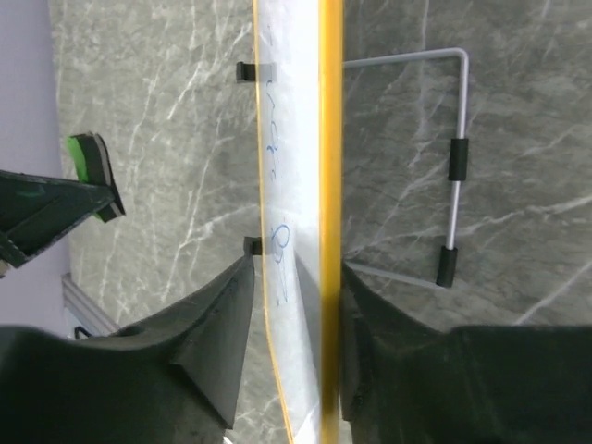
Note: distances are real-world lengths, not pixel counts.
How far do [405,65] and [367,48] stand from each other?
31 mm

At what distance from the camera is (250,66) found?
1.016 feet

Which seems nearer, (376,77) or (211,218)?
(376,77)

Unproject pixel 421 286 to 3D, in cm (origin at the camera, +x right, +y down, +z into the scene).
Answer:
(8.5, 4.7, 26.0)

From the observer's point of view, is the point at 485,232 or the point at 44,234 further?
the point at 44,234

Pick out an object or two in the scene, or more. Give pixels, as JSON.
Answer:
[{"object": "whiteboard", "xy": [296, 139]}]

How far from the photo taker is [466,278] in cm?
23.9

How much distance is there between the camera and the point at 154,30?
388 mm

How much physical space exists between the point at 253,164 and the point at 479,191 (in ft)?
0.640

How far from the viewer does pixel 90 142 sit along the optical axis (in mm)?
274

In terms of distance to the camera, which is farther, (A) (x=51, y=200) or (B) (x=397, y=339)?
(A) (x=51, y=200)

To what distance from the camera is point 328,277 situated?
121 mm

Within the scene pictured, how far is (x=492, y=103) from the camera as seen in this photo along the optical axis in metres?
0.210

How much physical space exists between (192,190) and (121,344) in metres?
0.358

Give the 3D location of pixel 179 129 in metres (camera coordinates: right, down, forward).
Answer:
(-0.135, -0.099, 0.395)

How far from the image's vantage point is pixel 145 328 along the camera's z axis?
77 millimetres

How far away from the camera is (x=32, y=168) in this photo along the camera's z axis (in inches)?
24.05

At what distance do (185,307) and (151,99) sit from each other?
1.286 feet
